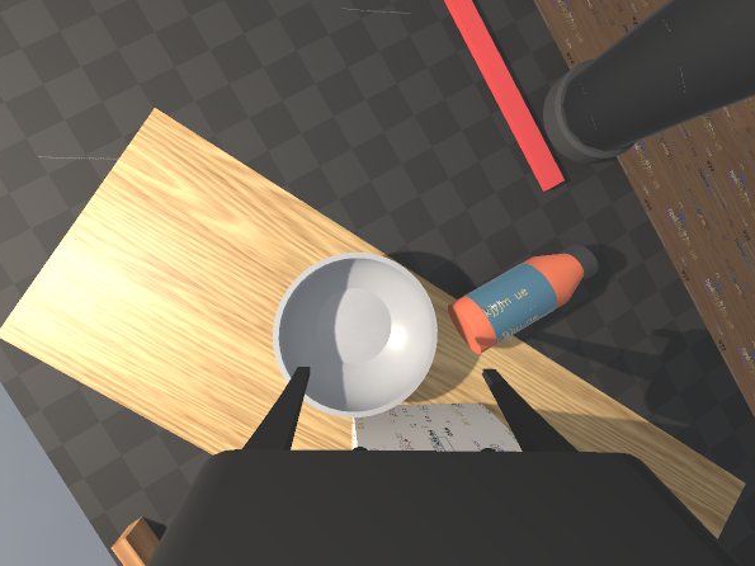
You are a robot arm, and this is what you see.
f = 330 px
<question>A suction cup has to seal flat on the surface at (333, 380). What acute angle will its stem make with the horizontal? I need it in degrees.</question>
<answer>47 degrees</answer>
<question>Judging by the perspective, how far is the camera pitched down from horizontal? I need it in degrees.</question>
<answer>82 degrees</answer>
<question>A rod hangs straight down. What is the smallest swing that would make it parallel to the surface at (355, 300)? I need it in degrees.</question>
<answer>90 degrees</answer>
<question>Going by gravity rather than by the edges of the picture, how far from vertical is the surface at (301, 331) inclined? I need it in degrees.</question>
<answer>49 degrees</answer>
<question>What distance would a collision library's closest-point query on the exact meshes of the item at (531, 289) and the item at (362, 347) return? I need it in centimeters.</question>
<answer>2.1 cm</answer>
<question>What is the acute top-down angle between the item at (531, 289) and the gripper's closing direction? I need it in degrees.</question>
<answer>29 degrees</answer>
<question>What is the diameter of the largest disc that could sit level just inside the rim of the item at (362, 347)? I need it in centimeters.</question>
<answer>11.5 cm</answer>
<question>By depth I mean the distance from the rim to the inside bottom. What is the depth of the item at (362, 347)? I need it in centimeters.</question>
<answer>3.7 cm</answer>
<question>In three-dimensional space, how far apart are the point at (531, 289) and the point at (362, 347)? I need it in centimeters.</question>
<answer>14.5 cm</answer>
